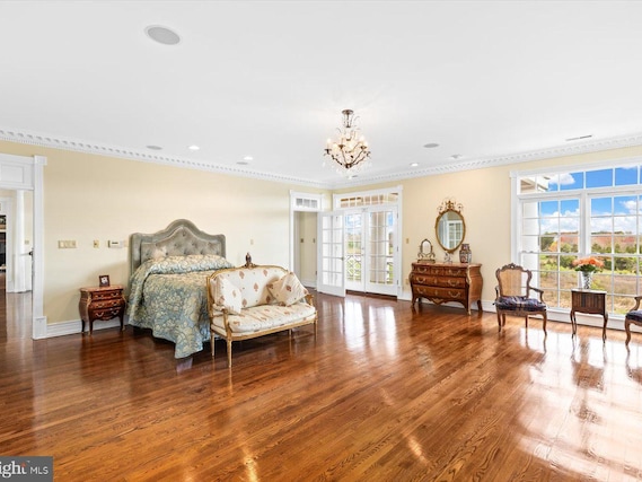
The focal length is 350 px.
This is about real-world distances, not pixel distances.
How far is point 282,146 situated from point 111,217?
9.32 ft

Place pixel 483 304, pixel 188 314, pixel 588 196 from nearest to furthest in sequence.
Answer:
1. pixel 188 314
2. pixel 588 196
3. pixel 483 304

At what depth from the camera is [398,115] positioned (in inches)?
159

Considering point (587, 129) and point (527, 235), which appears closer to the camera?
point (587, 129)

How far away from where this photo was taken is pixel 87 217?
5352 mm

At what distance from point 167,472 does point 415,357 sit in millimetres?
2639

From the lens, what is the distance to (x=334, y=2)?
2.14 meters

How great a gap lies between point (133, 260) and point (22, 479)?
156 inches

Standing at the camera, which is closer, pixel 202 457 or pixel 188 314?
pixel 202 457

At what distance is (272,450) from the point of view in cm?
225

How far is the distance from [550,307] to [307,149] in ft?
15.1

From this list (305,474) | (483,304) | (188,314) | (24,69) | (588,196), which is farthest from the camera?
(483,304)

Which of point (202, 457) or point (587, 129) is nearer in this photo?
point (202, 457)

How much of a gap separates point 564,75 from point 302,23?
2.33 metres

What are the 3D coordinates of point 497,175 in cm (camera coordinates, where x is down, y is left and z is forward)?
(-114, -307, 603)

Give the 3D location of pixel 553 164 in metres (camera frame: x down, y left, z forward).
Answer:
(-1.21, -3.66, 5.42)

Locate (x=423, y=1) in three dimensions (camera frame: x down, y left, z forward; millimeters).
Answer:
(-1439, -620, 2107)

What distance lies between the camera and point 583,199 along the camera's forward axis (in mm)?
5207

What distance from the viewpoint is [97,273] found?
17.9 feet

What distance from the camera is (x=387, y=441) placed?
2315 mm

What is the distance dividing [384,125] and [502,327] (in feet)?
10.9

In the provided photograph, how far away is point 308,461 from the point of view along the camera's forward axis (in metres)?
2.14

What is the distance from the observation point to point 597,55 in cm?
268
